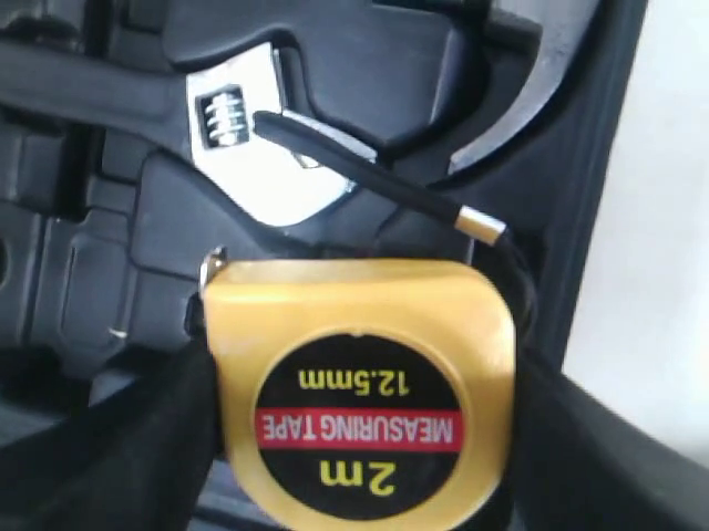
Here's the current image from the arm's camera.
What's the camera depth reading for the yellow tape measure near (360, 382), in mm? Use a full sentence.
Answer:
From where the picture was taken, the yellow tape measure near (360, 382) is about 95 millimetres away.
Who's closer to the camera, point (370, 362) or point (469, 163)? Tell me briefly.
Answer:
Depth-wise, of point (370, 362) and point (469, 163), the nearer is point (370, 362).
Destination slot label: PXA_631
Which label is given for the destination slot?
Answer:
The destination slot label is PXA_631.
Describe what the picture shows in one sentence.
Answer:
A yellow tape measure is held between dark gripper fingers above a black molded tool case that has an adjustable wrench in it.
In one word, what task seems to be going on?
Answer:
Packing
How far away does the adjustable wrench near (260, 151) sit from the point where this was shot, in mm? Use a full sentence.
Answer:
The adjustable wrench near (260, 151) appears at a camera distance of 157 millimetres.
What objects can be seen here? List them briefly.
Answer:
Tape measure, adjustable wrench, black molded case
